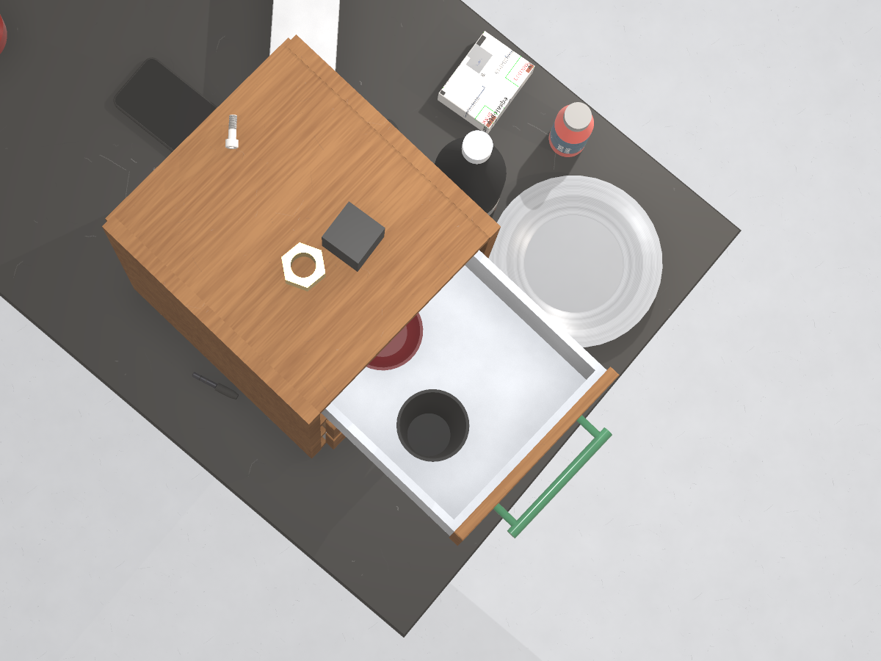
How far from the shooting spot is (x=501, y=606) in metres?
3.164

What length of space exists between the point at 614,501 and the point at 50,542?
0.853m

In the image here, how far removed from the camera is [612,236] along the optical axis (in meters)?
2.371

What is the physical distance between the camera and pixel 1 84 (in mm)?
2365

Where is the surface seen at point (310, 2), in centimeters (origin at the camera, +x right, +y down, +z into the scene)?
(-14.5, -36.5, 233.8)

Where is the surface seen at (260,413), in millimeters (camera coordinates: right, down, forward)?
(-199, 92, 2322)

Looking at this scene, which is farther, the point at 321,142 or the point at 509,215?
the point at 509,215

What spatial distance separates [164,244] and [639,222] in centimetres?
60.4

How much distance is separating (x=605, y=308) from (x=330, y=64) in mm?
409

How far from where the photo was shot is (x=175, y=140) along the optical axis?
235.7 cm

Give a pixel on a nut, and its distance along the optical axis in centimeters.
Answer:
[300,253], 199.4 centimeters

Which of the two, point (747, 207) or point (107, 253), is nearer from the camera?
point (107, 253)

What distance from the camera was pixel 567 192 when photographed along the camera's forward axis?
2.366m

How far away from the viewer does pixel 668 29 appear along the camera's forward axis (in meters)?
3.322

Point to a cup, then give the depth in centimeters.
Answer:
[432,425], 209.4 centimeters

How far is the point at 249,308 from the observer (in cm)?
200.2

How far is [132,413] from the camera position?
3.181 metres

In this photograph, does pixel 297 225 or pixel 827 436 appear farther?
pixel 827 436

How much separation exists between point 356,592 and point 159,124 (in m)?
0.567
